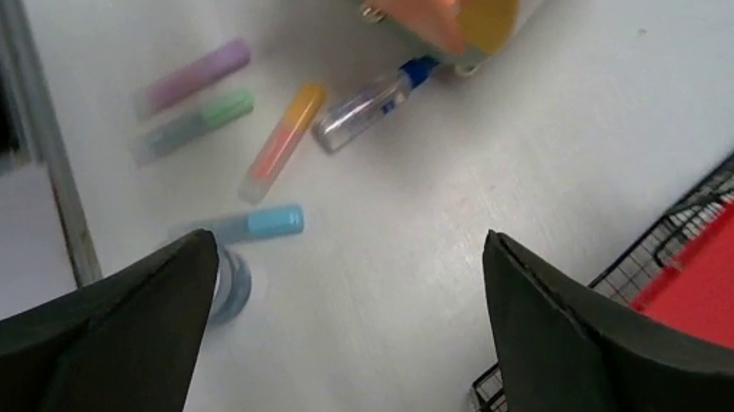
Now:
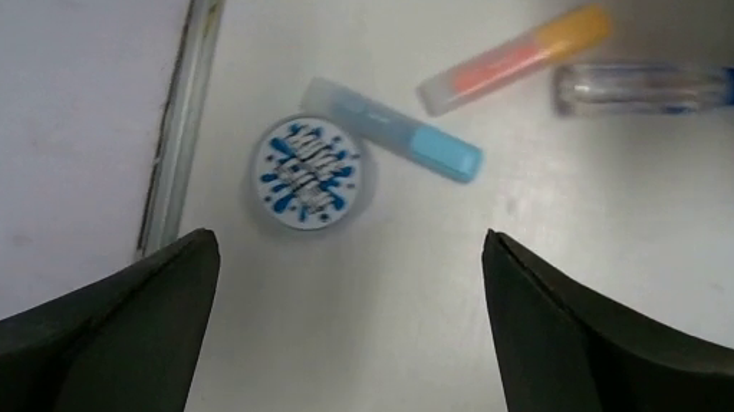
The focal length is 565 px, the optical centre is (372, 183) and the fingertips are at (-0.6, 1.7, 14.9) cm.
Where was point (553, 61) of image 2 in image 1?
[305, 126]
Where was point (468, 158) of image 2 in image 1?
[292, 214]
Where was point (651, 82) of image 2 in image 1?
[367, 98]
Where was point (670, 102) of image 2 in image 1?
[384, 102]
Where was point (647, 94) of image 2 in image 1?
[369, 106]
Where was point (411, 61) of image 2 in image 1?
[223, 180]
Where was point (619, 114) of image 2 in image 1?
[362, 129]
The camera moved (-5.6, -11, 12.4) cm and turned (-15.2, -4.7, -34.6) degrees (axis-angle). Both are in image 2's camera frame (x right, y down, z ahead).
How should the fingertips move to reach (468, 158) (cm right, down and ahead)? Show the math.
Same point in image 1: (292, 214)
Lens distortion: small
Corrected for the turn = (292, 214) rotated by (15.2, 4.7, 34.6) degrees = (376, 33)
Disparity in y = 33 − 158 = -125 px
Pixels from centre = 33 − 183 = -150 px
Depth = (focal length × move down − pixels from centre × move ahead) / disparity = (565 × (-11) − (-150) × 12.4) / (-125) = (-6215 − (-1860)) / (-125) = -4355 / (-125) = 34.8 cm
Right of the camera = (x − centre x) × depth / focal length = (468 − 372) × 34.8 / 565 = 5.9 cm
Down from the camera = (y − centre y) × depth / focal length = (158 − 183) × 34.8 / 565 = -1.5 cm
From the fingertips = (right, down, depth) − fingertips = (5.9, -1.5, 34.8) − (-0.6, 1.7, 14.9) = (6.5, -3.2, 19.9) cm
Would the fingertips close on that exact spot? no
